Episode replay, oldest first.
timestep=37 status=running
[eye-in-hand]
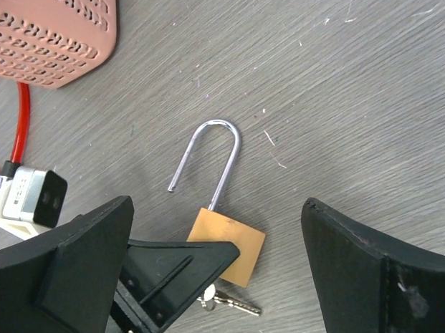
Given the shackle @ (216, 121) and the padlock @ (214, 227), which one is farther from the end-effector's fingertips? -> The shackle
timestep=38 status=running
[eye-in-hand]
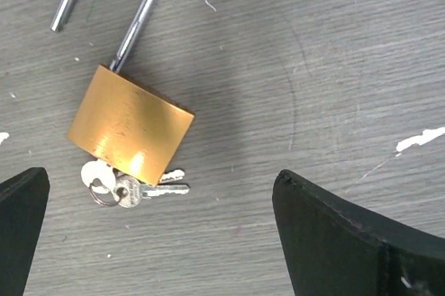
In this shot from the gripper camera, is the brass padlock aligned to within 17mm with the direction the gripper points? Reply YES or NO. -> NO
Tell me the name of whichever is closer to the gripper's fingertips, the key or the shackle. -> The key
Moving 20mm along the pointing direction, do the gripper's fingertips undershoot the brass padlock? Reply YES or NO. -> YES
